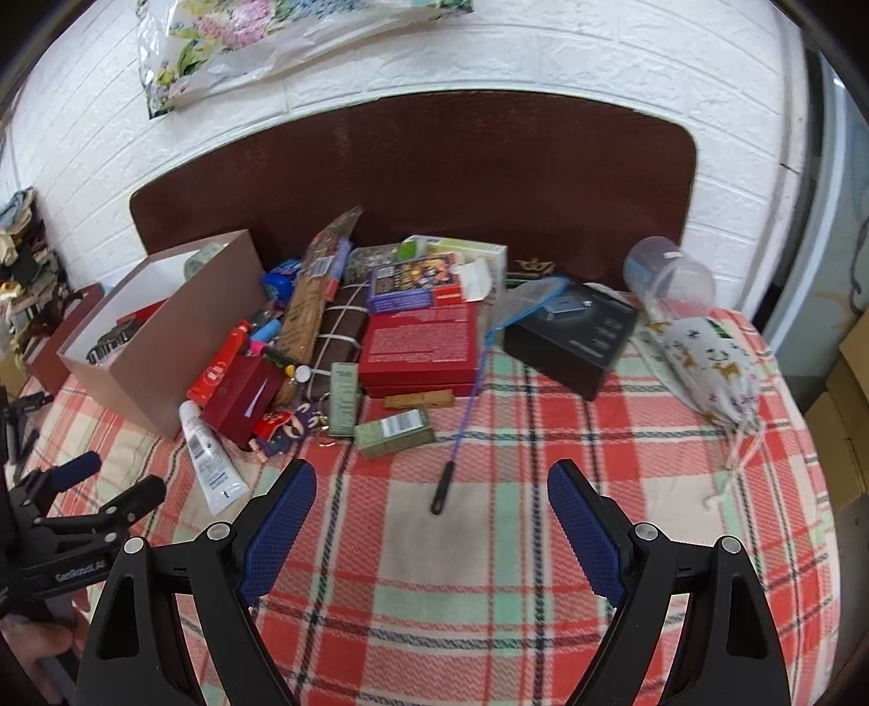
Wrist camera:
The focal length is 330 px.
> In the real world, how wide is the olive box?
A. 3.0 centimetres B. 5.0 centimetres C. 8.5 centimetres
A
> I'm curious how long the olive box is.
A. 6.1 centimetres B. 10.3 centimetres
A
